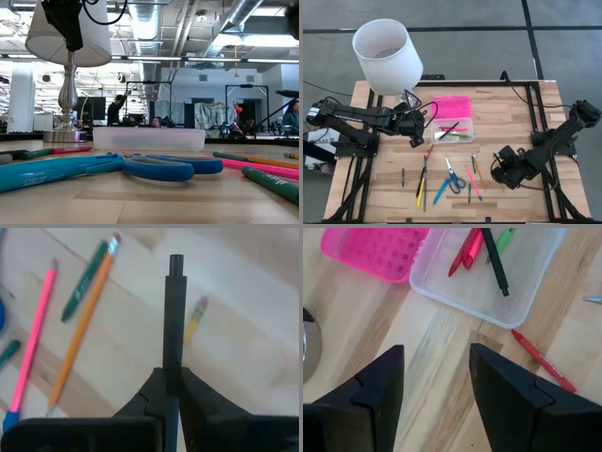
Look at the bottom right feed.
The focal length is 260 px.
Getting the TCP in line with the red pencil at [544, 361] takes 12.8 centimetres right and 8.8 centimetres down.
Compared with the jaws, the tray at [521, 261] is off to the right.
For alignment with the black pen at [486, 238], the direction of travel is right.
To be level with the black pen at [486, 238], the gripper must still advance 21.3 centimetres.
